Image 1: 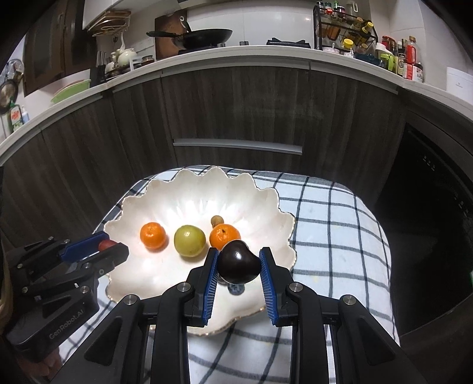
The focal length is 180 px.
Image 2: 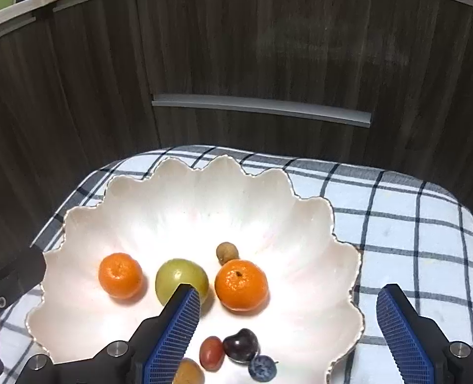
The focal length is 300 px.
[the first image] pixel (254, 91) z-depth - 561 millimetres.
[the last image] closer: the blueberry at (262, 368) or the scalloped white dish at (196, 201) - The blueberry.
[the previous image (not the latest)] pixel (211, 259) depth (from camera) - 101 millimetres.
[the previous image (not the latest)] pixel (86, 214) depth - 685 millimetres.
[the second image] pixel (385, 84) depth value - 571 millimetres.
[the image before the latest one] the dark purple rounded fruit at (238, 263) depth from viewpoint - 103 millimetres.
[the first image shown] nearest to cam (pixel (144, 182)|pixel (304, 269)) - Pixel (304, 269).
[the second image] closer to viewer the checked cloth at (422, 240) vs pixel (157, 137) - The checked cloth at (422, 240).
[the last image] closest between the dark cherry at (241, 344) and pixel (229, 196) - The dark cherry at (241, 344).
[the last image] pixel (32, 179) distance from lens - 827 millimetres.
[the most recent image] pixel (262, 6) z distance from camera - 555 millimetres.
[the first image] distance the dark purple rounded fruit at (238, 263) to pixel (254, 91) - 634 millimetres.
